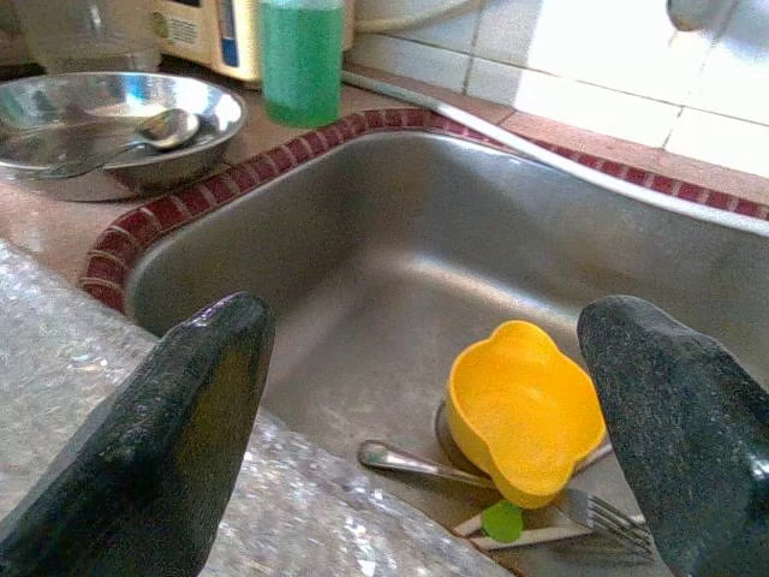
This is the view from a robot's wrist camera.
Compute the depth of the fork in camera coordinates.
Answer: The fork sits about 30.5 cm away.
Looking at the picture, what's the actual width of the yellow bowl?
Answer: Roughly 10.3 cm.
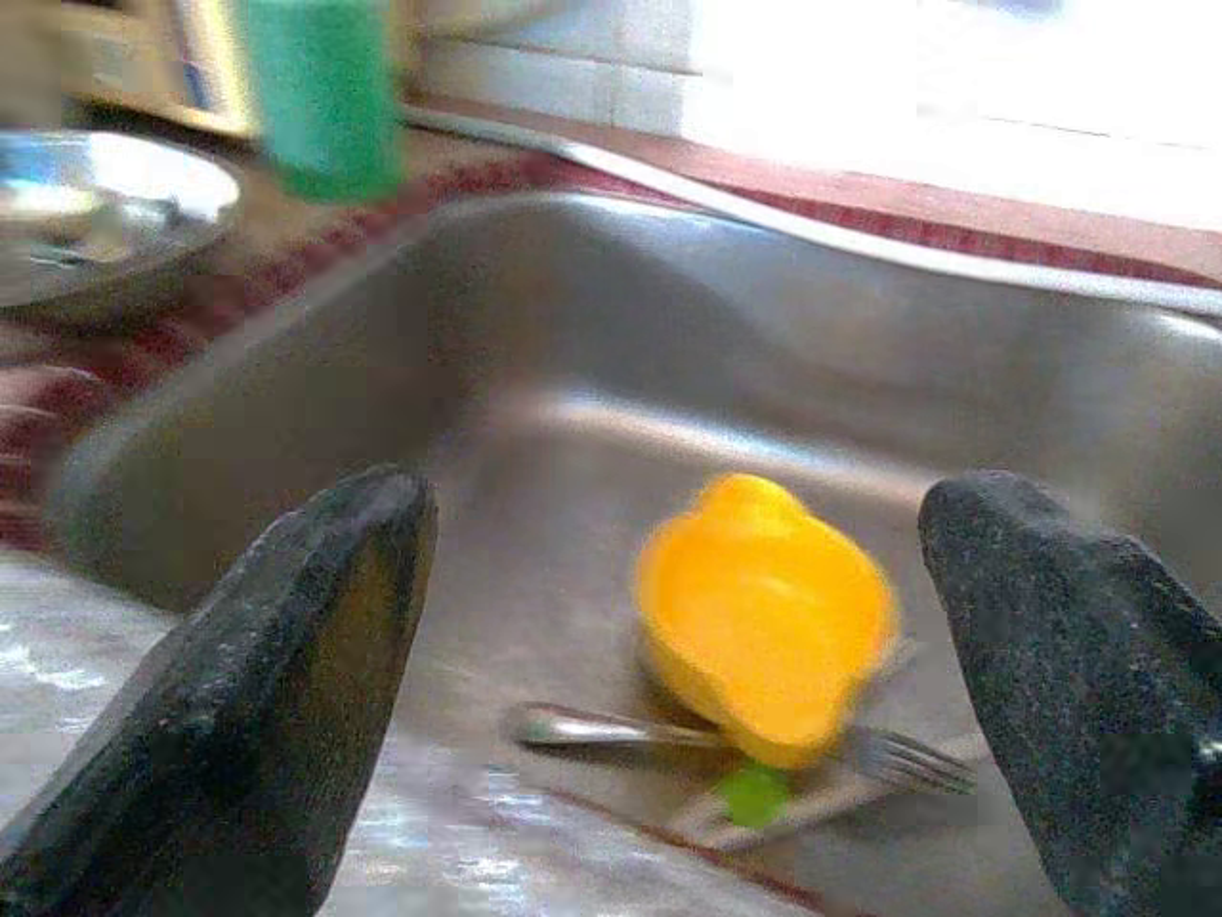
Compute the depth of the yellow cup in camera coordinates.
Answer: The yellow cup sits about 33.7 cm away.
Looking at the picture, what's the actual width of the yellow cup?
Answer: Roughly 10.6 cm.
